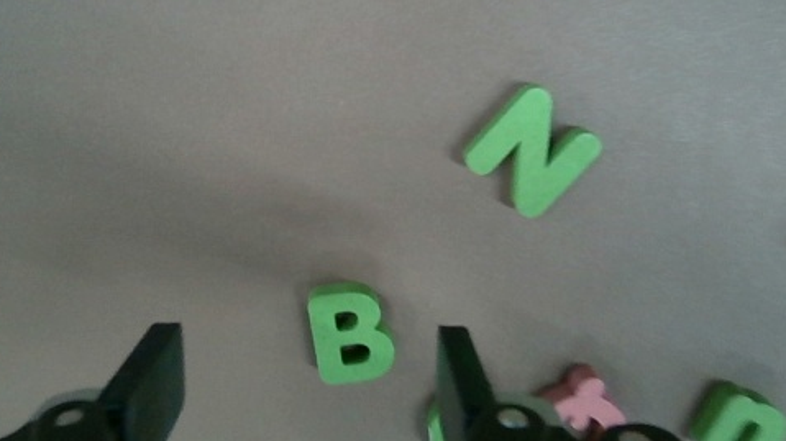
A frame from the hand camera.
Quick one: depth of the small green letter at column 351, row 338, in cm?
20.1 centimetres, roughly.

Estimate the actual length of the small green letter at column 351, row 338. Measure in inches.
Estimated 1.3 inches.

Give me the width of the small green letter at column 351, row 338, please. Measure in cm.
It measures about 2.3 centimetres.

